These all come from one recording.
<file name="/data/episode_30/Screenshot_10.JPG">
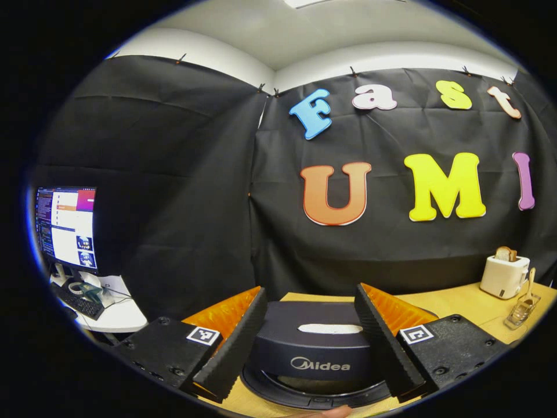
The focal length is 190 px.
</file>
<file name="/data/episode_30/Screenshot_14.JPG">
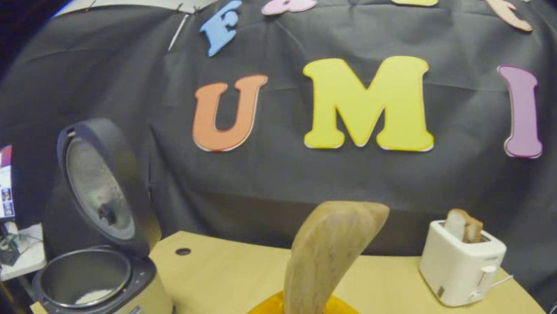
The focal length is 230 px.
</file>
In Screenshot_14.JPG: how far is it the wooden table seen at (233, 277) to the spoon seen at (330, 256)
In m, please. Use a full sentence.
Between the wooden table seen at (233, 277) and the spoon seen at (330, 256), the distance is 0.52 meters.
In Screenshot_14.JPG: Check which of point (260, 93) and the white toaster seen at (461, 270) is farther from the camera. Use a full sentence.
Of point (260, 93) and the white toaster seen at (461, 270), the more distant from the viewpoint is point (260, 93).
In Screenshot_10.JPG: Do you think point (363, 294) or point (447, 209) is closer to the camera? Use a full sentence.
Of point (363, 294) and point (447, 209), nearest the camera position is point (363, 294).
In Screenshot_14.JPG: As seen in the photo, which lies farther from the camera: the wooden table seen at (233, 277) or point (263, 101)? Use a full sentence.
Comparing point (263, 101) and the wooden table seen at (233, 277), the more distant object is point (263, 101).
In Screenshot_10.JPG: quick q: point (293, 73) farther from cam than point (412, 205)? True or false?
True.
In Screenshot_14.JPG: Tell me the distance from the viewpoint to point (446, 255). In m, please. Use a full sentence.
Point (446, 255) has a depth from the camera of 0.34 meters.
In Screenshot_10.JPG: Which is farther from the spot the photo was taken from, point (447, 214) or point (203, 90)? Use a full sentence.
Of point (447, 214) and point (203, 90), the more distant from the viewpoint is point (203, 90).
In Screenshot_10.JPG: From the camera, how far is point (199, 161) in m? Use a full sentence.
Measured from the camera, point (199, 161) is 0.81 meters away.
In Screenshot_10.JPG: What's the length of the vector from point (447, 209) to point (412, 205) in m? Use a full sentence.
The distance from point (447, 209) to point (412, 205) is 0.15 meters.
